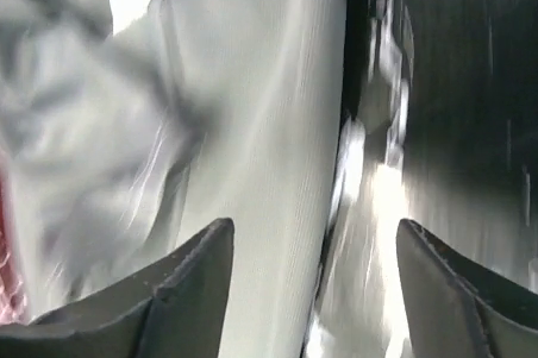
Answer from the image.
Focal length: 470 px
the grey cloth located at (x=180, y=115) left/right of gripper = left
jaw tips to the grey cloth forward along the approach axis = 7 cm
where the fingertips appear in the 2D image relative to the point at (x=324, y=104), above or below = below
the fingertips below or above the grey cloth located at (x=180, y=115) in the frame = below
